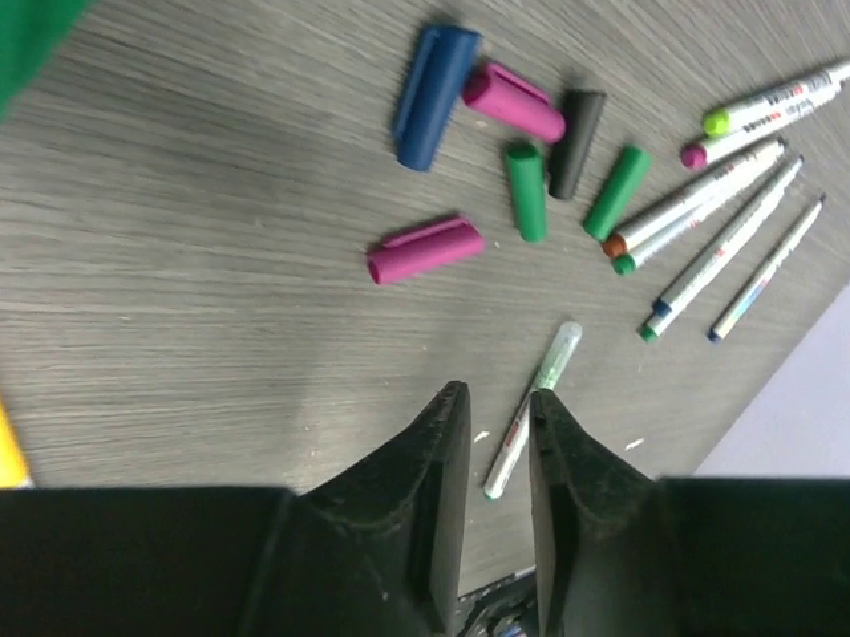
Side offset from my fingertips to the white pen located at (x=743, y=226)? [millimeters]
Right: 149 millimetres
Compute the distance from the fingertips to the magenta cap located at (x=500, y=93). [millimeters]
Around 90 millimetres
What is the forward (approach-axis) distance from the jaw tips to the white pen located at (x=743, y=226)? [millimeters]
Around 190 millimetres
